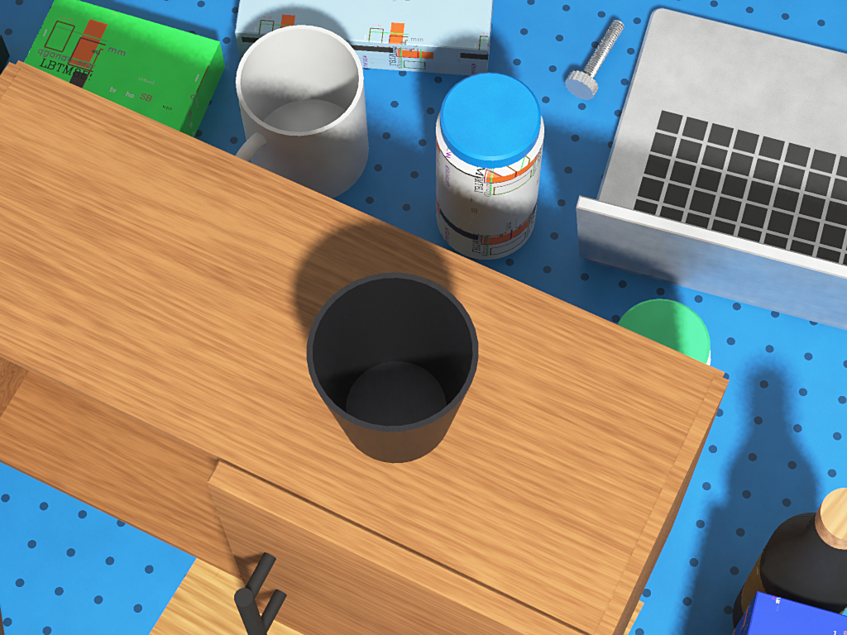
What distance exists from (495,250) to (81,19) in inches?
13.89

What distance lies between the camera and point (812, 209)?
1333 mm

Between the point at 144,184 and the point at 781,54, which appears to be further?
the point at 781,54

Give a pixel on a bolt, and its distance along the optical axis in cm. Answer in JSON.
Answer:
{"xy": [585, 78], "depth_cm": 136.5}

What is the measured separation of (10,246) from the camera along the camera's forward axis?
40.91 inches

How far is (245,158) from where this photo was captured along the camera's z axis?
4.174ft

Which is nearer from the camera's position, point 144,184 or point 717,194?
point 144,184

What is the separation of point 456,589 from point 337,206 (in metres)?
0.230

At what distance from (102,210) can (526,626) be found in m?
0.333

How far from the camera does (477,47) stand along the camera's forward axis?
1359 millimetres

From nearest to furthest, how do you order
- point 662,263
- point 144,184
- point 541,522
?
point 541,522
point 144,184
point 662,263

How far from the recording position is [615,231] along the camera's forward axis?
1175mm

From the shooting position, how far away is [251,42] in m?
1.378

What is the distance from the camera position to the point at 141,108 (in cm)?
134.2

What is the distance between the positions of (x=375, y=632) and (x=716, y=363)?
0.337 m

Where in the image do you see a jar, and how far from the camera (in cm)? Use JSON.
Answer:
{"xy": [488, 164], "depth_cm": 120.2}

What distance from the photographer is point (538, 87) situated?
139.0 cm

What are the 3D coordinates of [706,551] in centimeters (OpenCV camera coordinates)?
(18.9, 15.7, 124.7)

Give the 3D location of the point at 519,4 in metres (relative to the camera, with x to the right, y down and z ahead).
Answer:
(0.073, -0.238, 1.419)
